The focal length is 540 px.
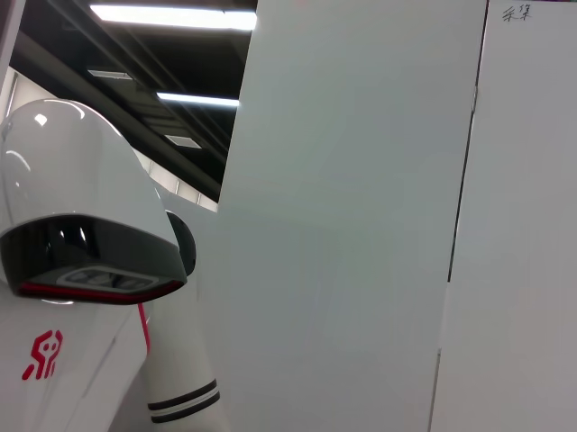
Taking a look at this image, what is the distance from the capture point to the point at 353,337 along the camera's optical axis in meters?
0.826

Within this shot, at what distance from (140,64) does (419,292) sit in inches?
154.83

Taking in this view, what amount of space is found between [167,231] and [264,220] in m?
0.513

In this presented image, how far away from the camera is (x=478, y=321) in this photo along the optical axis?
802 mm

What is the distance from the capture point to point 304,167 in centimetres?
88.6

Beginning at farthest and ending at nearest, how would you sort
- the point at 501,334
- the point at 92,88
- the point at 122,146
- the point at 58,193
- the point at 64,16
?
the point at 92,88, the point at 64,16, the point at 501,334, the point at 122,146, the point at 58,193

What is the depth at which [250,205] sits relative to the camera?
887mm

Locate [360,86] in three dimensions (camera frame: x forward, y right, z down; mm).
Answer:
(898, 108, -215)

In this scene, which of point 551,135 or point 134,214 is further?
point 551,135

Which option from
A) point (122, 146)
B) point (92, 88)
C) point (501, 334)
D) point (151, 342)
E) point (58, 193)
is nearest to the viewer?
point (58, 193)

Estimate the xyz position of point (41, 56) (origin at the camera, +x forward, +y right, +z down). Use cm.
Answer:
(398.7, -182.6, -116.8)

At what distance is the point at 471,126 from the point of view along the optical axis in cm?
86.0

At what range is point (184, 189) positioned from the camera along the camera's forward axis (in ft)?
18.946

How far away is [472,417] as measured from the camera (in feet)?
2.561

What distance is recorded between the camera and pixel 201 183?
229.73 inches

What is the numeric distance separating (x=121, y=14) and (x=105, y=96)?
1.165m

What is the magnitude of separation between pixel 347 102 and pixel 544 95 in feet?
0.989

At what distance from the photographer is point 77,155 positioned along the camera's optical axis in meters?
0.307

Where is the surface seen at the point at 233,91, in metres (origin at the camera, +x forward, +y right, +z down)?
(4.503, -0.499, -1.040)

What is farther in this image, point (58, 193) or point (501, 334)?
point (501, 334)

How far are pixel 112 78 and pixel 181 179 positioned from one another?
147.5 centimetres

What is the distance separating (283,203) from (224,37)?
322.7 centimetres

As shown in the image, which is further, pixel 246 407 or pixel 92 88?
pixel 92 88
